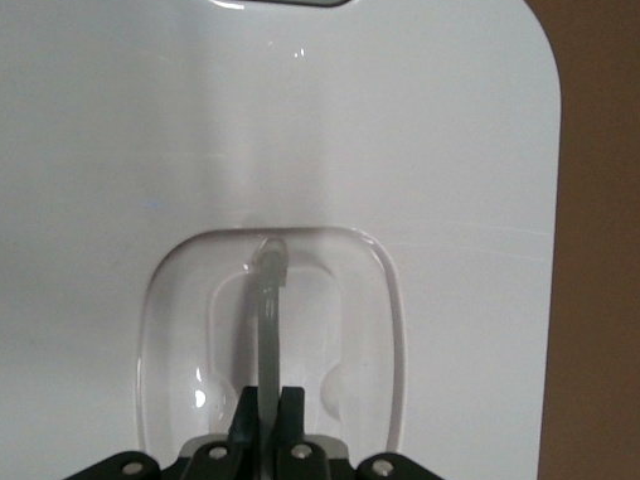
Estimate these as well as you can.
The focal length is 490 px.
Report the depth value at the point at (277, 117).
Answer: 0.175 metres.
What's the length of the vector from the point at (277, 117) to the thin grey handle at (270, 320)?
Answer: 0.073 metres.
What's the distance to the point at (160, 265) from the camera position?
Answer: 0.184 metres.
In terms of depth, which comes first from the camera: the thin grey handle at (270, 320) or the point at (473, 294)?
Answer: The thin grey handle at (270, 320).
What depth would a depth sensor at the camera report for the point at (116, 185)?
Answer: 0.167 metres.
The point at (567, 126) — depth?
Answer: 0.380 metres.
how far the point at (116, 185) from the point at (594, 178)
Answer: 0.365 metres.
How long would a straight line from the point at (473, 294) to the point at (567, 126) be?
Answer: 0.241 metres.
